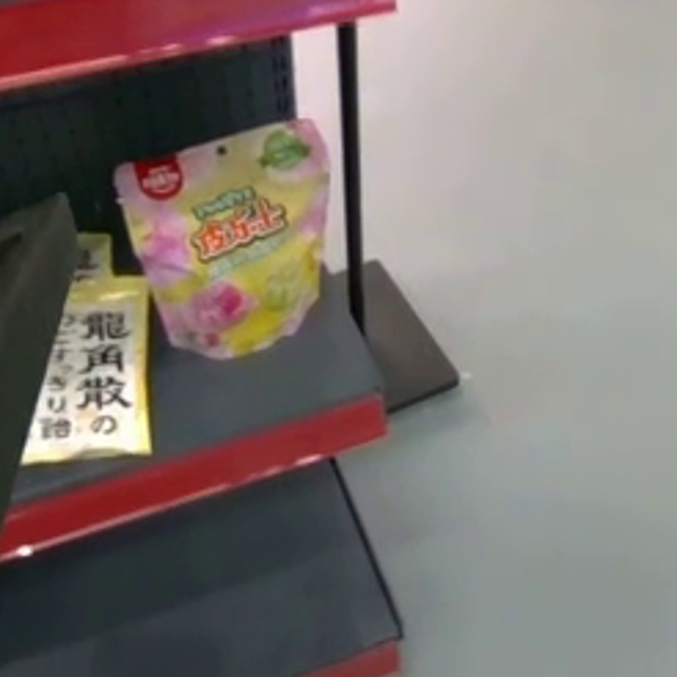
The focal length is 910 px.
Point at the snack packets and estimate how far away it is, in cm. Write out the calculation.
Location: (216, 238)
Edges: (143, 271), (326, 220)
Size in the image = √((326 − 143)² + (271 − 220)²) = 190 px
True size ≈ 16.1 cm
Depth = focal length × true size ÷ size in the image = 910 × 16.1 ÷ 190 = 77.1 cm
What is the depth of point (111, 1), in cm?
46.0
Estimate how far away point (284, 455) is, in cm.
78.6
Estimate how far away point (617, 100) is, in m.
1.954
